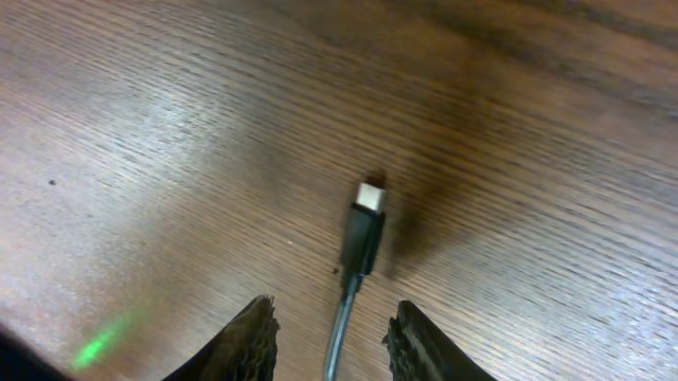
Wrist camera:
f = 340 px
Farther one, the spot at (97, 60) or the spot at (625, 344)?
spot at (97, 60)
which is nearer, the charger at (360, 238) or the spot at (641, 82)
spot at (641, 82)
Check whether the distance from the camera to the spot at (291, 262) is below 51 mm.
nope
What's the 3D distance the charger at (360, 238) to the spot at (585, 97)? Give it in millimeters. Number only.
62
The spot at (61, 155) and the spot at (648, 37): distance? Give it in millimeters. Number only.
199
